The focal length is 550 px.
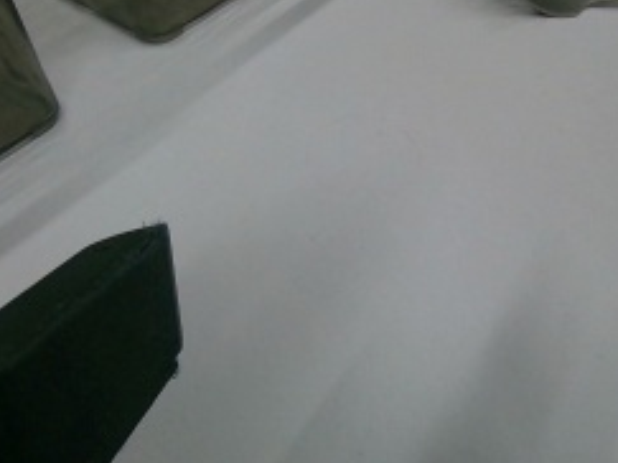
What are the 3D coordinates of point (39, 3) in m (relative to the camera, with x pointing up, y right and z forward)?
(0.093, -0.108, 0.239)

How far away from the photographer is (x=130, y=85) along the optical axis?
0.697 feet

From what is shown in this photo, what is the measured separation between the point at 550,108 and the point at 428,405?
130mm

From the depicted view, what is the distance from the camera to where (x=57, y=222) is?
178 mm

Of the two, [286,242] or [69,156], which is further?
[69,156]

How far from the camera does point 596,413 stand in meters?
0.138

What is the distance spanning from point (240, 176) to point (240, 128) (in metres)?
0.022

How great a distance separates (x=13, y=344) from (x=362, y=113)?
0.159 metres

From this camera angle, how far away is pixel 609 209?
6.93 inches

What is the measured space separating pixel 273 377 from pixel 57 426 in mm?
85

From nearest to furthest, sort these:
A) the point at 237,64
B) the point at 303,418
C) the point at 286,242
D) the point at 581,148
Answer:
the point at 303,418 < the point at 286,242 < the point at 581,148 < the point at 237,64

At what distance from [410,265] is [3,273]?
0.376 feet

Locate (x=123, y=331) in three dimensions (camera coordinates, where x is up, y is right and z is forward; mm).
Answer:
(-13, -23, 74)

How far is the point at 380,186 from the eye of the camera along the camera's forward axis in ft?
0.602

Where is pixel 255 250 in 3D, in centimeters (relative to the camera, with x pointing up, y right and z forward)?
(-0.6, -1.5, 17.0)

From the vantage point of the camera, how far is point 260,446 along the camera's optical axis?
0.138 metres

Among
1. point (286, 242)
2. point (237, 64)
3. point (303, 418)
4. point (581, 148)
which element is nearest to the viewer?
point (303, 418)

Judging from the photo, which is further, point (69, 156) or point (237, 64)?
point (237, 64)

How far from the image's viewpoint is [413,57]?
22.2cm

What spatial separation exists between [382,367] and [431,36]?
0.150 m

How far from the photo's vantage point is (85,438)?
71mm

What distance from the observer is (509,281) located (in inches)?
6.37
